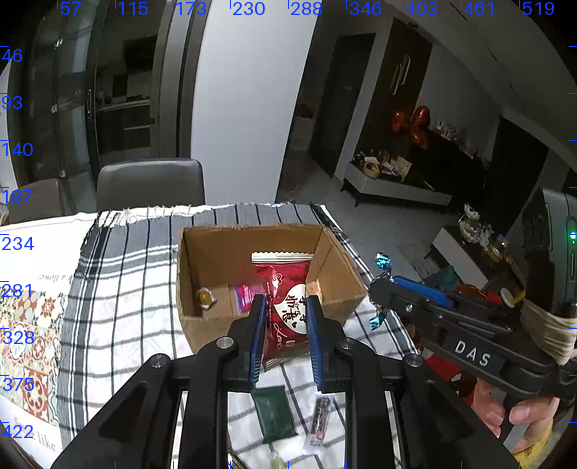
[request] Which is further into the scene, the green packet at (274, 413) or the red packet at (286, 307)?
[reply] the green packet
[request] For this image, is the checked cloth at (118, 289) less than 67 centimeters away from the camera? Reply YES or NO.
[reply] YES
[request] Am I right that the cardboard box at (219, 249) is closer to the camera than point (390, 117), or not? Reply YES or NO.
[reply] YES
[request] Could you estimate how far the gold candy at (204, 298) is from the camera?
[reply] 36 centimeters
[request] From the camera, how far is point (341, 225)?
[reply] 203 centimeters
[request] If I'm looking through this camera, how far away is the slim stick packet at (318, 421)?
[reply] 24 centimeters
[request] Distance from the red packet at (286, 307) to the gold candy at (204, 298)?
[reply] 30 centimeters
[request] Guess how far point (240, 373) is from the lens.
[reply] 6 centimeters
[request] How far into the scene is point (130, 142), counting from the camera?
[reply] 238 centimeters
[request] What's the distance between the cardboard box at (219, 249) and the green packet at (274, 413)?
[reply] 26 centimeters
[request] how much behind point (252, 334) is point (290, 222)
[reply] 54 centimeters
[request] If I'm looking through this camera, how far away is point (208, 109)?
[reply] 105 centimeters
